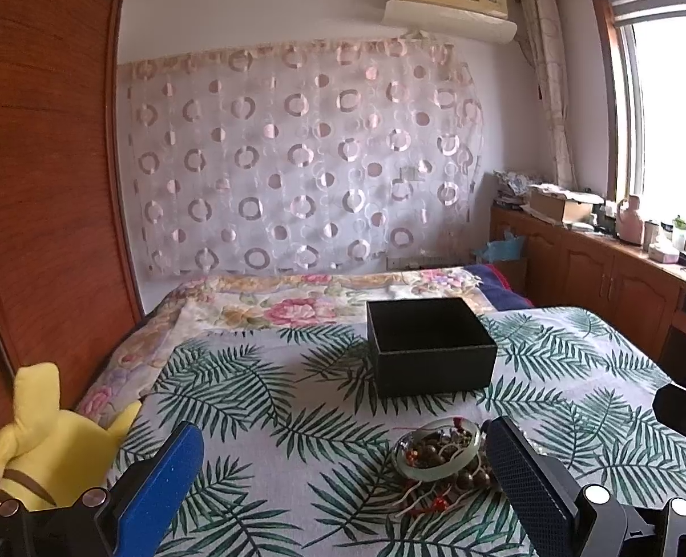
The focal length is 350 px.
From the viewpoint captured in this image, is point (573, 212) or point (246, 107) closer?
point (573, 212)

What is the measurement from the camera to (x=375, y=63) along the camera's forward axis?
1.917m

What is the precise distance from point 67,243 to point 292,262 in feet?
5.008

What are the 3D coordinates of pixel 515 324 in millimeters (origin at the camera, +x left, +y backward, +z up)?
(-263, -489, -64)

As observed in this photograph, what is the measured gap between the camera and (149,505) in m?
0.065

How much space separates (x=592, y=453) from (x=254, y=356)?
412mm

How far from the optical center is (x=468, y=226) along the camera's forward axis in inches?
90.51

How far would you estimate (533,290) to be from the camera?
1863mm

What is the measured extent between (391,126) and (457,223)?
0.782 meters

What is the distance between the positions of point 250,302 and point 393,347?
1.006 metres

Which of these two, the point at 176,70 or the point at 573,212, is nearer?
the point at 573,212

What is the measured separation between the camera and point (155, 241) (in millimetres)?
2082

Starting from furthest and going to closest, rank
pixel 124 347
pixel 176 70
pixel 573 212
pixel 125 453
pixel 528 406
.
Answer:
1. pixel 176 70
2. pixel 573 212
3. pixel 124 347
4. pixel 528 406
5. pixel 125 453

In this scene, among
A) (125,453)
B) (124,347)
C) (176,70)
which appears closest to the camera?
(125,453)

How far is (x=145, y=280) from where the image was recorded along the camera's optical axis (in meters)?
2.144

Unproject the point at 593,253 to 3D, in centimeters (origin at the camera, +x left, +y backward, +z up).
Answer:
(-118.7, -136.3, 16.1)

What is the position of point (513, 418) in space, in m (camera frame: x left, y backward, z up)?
(-0.173, -0.302, -0.136)

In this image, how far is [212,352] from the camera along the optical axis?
1.488 ft

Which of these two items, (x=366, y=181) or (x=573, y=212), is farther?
(x=366, y=181)

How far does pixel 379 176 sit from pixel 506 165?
0.927 meters

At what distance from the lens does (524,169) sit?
2220 millimetres

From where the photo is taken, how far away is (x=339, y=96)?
1.967m

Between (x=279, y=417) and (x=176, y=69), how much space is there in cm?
229.1
